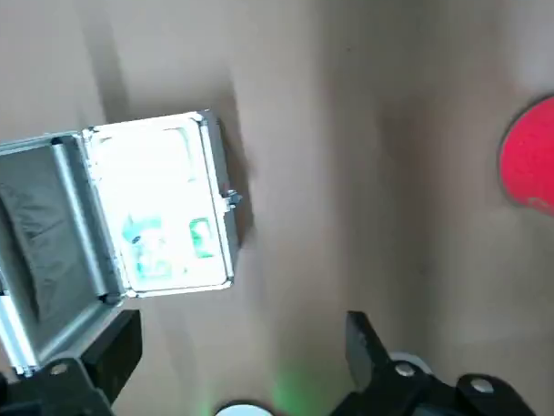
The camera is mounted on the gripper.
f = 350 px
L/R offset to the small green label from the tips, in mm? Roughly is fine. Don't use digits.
left by eighty-nine millimetres

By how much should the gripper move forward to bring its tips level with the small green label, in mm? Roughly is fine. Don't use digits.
three hundred fifty-seven millimetres

